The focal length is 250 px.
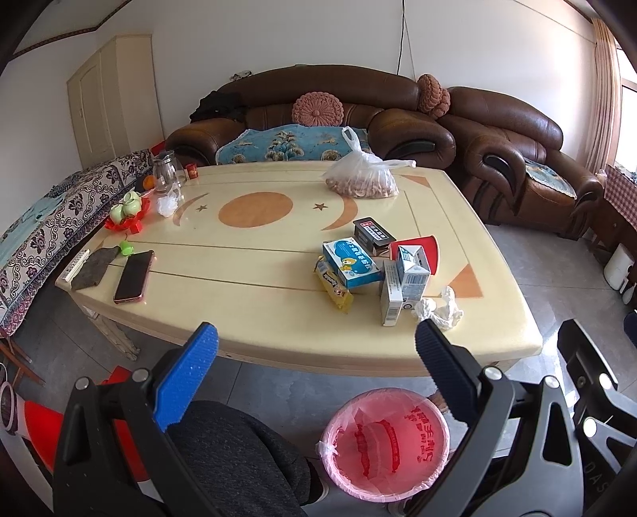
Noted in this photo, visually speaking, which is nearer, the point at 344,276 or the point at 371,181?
the point at 344,276

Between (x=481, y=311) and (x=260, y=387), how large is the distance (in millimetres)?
690

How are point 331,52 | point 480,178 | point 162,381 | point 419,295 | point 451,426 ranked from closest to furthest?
1. point 162,381
2. point 419,295
3. point 451,426
4. point 480,178
5. point 331,52

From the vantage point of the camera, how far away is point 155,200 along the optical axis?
0.758 meters

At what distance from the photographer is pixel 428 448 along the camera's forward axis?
37.4 cm

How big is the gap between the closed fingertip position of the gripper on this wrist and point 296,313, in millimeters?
264

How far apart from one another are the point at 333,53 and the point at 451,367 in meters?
2.231

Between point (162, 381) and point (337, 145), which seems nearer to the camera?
point (162, 381)

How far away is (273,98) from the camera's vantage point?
162.6 cm

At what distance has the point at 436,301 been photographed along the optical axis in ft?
1.273

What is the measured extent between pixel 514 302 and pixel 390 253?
285mm

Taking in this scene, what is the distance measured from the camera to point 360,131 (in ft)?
4.845

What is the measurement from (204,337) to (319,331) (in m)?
0.276

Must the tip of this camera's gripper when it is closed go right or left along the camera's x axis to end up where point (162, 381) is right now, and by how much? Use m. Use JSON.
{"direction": "left", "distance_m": 0.053}

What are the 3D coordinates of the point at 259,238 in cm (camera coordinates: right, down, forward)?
(-13.3, -3.8, 54.2)

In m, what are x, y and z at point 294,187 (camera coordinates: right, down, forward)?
(-0.075, -0.212, 0.744)

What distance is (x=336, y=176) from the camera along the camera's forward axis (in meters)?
0.691

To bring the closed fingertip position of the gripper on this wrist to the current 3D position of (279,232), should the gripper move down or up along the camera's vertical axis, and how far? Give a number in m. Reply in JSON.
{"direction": "up", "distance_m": 0.088}

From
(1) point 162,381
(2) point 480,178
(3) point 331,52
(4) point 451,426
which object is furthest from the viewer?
(3) point 331,52

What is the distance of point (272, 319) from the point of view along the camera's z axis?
0.377m

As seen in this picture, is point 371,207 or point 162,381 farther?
point 371,207

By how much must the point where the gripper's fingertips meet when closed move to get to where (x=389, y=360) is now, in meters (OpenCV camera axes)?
(0.102, 0.116, 0.190)

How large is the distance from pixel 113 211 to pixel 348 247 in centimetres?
77.9

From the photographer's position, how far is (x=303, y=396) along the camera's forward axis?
690 mm

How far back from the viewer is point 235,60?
5.264ft

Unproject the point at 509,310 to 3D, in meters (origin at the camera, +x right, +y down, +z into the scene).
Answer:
(0.361, 0.103, 0.354)

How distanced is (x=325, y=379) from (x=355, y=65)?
7.082ft
